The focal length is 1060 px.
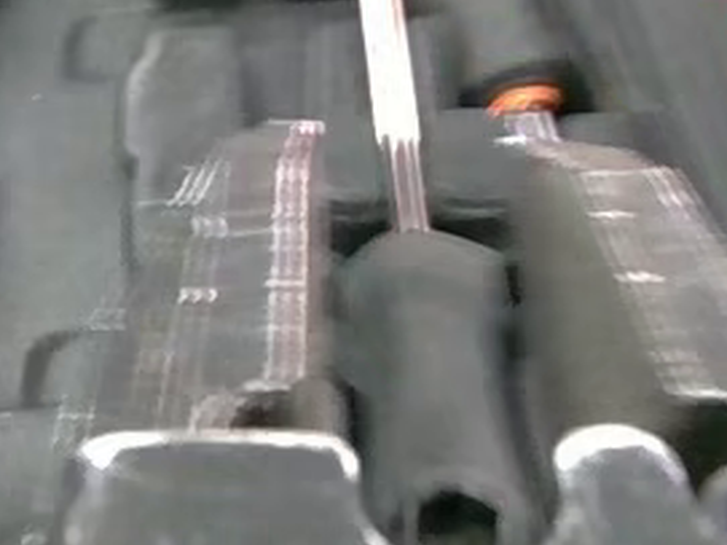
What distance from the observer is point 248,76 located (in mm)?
195

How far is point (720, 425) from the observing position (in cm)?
6.5

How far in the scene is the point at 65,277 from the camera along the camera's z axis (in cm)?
18.2

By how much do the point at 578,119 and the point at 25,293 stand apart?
97 mm

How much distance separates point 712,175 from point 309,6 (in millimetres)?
91

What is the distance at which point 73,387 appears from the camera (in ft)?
0.557

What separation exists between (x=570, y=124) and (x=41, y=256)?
9.3cm

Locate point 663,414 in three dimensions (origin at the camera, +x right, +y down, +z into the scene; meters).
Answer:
(0.018, 0.008, 0.065)

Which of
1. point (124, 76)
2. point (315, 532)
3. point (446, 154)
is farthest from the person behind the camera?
point (124, 76)

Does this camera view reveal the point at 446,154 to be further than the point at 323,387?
Yes

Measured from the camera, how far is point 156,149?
0.179m

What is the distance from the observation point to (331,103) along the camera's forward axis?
189 millimetres

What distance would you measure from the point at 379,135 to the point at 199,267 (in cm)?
9.9

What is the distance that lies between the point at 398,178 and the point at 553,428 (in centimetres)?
9.0

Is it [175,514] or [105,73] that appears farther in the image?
[105,73]

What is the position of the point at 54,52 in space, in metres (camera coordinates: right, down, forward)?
(-0.064, -0.045, 0.213)

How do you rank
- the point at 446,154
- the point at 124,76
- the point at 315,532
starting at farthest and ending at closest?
the point at 124,76 > the point at 446,154 > the point at 315,532

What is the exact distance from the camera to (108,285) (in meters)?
0.180

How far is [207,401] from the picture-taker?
0.202 feet

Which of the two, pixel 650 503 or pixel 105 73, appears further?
pixel 105 73

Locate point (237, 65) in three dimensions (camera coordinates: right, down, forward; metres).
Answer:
(-0.023, -0.038, 0.191)

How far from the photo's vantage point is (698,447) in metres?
0.066

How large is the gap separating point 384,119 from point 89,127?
2.55 inches
